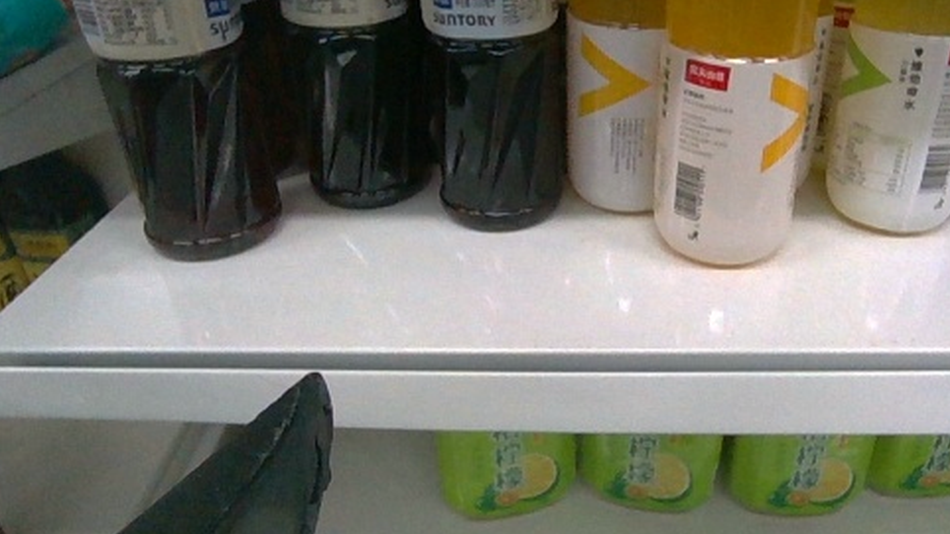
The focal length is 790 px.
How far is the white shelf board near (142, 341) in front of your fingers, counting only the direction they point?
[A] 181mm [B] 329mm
A
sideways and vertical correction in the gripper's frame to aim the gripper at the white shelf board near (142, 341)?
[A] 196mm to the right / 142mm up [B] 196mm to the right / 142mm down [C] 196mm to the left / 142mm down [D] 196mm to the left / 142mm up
C
